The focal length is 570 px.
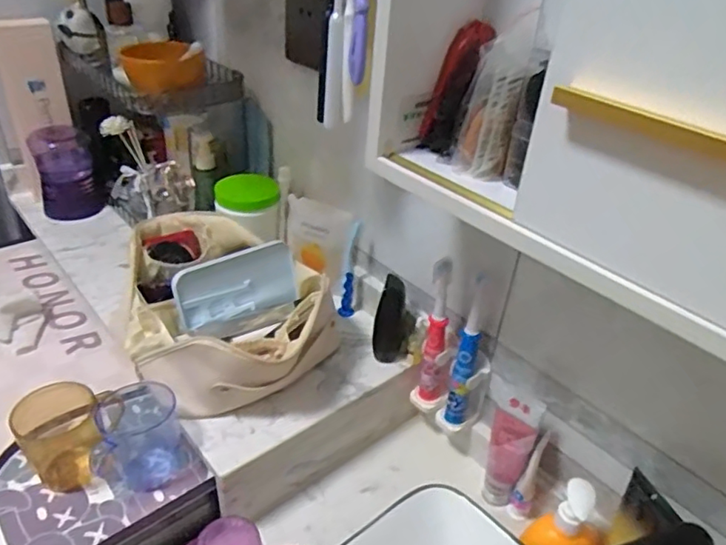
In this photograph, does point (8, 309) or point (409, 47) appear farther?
point (8, 309)

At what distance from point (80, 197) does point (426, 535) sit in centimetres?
69.2

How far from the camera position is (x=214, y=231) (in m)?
0.761

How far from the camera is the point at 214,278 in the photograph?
0.664 m

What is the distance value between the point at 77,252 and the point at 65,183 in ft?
0.403

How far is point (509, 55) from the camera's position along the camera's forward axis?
1.346 ft

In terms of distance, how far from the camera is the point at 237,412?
2.026 ft

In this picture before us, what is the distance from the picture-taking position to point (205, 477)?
588mm

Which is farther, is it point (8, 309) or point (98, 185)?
point (98, 185)

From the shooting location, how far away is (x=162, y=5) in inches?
31.10

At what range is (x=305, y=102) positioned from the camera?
0.769 meters

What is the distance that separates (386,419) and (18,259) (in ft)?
1.869

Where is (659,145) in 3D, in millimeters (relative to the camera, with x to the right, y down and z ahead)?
(168, -72, 318)

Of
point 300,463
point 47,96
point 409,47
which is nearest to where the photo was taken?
point 409,47

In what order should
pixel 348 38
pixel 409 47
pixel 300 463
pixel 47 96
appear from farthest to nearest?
pixel 47 96 → pixel 300 463 → pixel 348 38 → pixel 409 47

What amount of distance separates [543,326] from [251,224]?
43.6cm

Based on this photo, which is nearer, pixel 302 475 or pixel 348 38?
pixel 348 38

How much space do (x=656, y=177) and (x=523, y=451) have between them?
362 millimetres

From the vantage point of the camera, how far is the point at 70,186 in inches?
34.24

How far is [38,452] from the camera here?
586 millimetres

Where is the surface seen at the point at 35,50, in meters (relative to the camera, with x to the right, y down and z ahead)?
(-0.438, -0.296, 0.779)

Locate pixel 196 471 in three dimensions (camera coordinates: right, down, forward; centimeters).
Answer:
(-17.1, 20.4, 59.2)

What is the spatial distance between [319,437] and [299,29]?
0.482 metres
